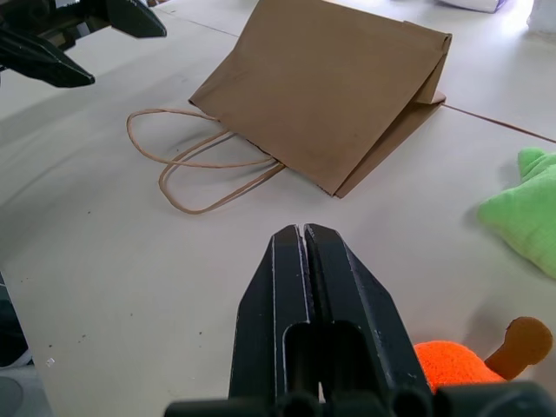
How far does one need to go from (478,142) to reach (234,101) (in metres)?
0.220

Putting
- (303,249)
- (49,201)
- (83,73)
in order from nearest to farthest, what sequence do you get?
(303,249) → (83,73) → (49,201)

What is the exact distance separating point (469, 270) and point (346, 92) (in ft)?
0.536

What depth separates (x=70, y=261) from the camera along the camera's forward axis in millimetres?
265

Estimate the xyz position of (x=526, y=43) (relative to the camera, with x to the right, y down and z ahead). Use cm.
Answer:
(28.5, -18.6, 38.2)

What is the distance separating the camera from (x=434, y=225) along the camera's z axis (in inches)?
9.35

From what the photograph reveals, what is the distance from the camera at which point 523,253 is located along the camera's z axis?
7.97 inches

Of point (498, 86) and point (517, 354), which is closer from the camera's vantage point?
point (517, 354)

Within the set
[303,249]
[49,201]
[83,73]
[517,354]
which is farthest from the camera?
[49,201]

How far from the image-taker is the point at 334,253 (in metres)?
0.076

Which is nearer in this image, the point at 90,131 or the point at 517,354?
the point at 517,354

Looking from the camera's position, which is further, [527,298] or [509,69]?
[509,69]

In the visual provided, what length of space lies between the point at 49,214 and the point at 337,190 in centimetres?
25.2

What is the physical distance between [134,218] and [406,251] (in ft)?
0.693

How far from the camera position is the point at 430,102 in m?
0.292

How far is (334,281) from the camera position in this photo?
6.8cm

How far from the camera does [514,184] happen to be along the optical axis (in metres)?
0.250

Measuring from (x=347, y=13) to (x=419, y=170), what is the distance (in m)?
0.150

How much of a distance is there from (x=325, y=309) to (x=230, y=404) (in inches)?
0.89

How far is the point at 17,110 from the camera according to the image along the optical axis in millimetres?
433

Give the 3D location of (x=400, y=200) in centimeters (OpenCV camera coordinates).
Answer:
(9.5, -0.6, 25.5)

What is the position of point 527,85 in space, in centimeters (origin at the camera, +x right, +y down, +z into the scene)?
(24.5, -11.9, 32.8)

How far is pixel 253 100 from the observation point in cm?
32.4
